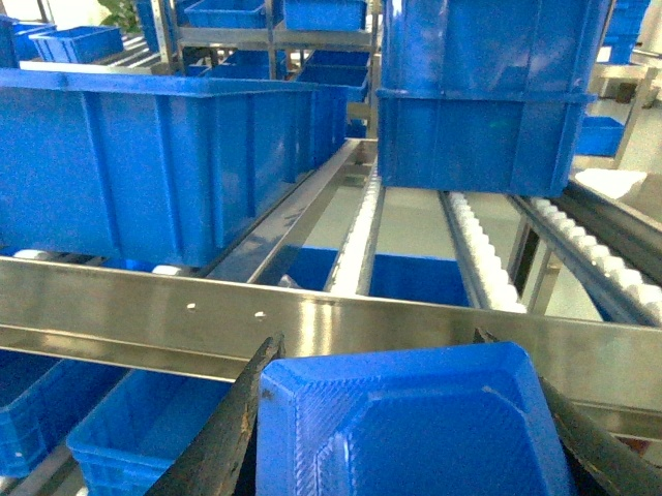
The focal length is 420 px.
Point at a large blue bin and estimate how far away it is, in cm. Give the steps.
Location: (137, 167)
Endpoints: (165, 262), (173, 77)
Size in the image = √((173 - 165)² + (262 - 77)²) = 185 px
Physical size ≈ 16.5 cm
Depth = focal length · physical size / size in the image = 420 · 16.5 / 185 = 37.5 cm
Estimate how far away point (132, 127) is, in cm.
34.7
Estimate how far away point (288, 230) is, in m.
0.49
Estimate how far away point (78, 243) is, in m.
0.40
